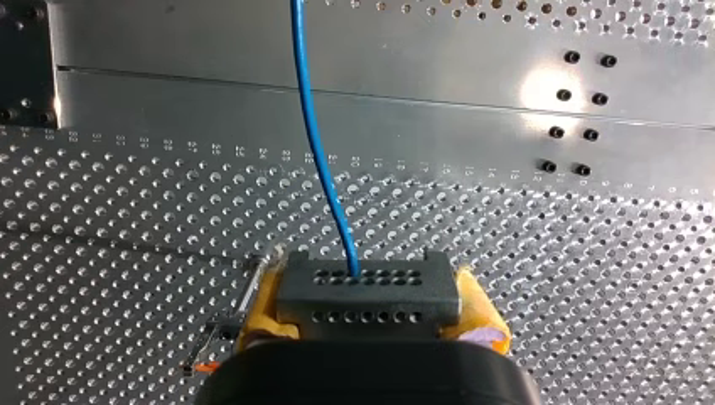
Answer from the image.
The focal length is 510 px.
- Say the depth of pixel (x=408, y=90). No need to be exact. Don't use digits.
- four hundred twenty millimetres
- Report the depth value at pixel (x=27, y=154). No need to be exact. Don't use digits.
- four hundred thirty-four millimetres
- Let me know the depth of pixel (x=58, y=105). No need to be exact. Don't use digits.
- four hundred twenty millimetres
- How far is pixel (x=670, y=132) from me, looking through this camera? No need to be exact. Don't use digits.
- four hundred thirty-three millimetres
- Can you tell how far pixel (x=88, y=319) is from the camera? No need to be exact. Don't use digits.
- four hundred eighty-four millimetres
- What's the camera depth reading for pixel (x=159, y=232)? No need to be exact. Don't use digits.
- four hundred fifty-seven millimetres
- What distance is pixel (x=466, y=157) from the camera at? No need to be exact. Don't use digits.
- four hundred thirty-eight millimetres
